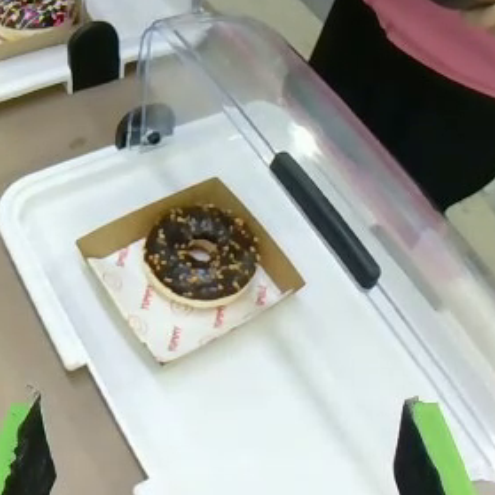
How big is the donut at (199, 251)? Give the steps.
Physical size: about 9.2 cm
Edge pixels: (144, 256), (258, 256)
Size in the image = 258 - 144 = 114 px
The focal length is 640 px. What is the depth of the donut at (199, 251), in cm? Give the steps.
Distance = focal length * physical size / size in the image = 640 * 9.2 / 114 = 51.6 cm
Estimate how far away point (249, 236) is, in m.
0.537
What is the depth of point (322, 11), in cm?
236.9
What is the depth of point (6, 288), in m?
0.512
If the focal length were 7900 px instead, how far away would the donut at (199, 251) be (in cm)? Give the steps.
Distance = focal length * physical size / size in the image = 7900 * 9.2 / 114 = 637.5 cm
